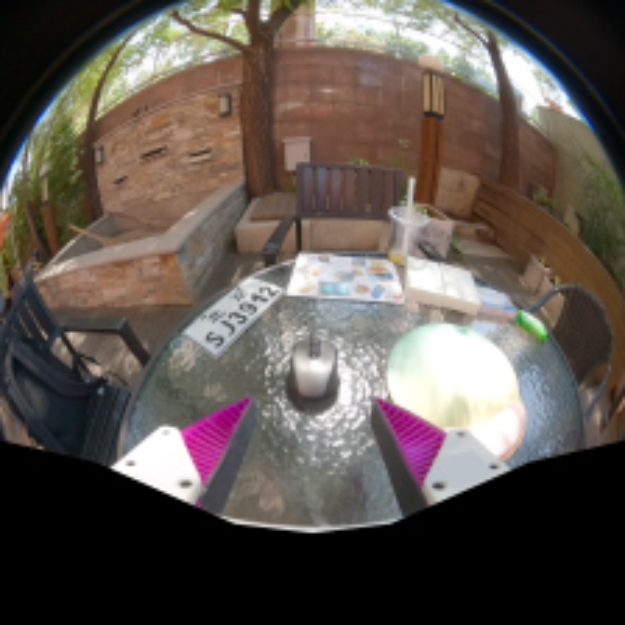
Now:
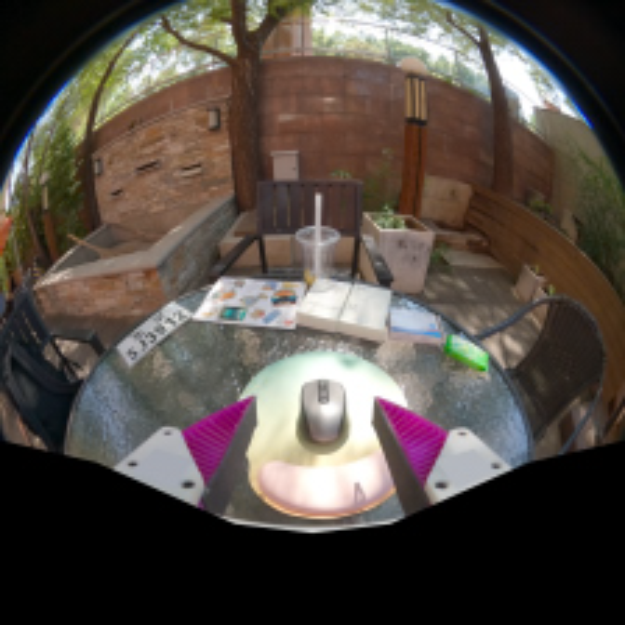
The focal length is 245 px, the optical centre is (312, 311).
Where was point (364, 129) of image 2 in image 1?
[375, 119]
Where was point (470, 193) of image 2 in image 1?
[477, 185]
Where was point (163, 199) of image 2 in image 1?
[169, 186]
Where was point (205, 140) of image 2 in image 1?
[214, 126]
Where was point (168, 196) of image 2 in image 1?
[175, 182]
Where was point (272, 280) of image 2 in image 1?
[357, 257]
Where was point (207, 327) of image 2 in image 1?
[310, 303]
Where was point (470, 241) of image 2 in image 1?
[478, 231]
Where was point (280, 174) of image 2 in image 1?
[291, 160]
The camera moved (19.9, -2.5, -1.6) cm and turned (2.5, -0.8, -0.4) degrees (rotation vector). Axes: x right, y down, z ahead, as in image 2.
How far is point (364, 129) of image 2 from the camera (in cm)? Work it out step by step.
Match in image 1: (375, 119)
Lens distortion: too large to triangulate
Estimated depth ≈ 241.7 cm
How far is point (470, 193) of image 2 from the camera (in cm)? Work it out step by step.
Match in image 1: (477, 185)
Lens distortion: too large to triangulate
Estimated depth ≈ 261.0 cm
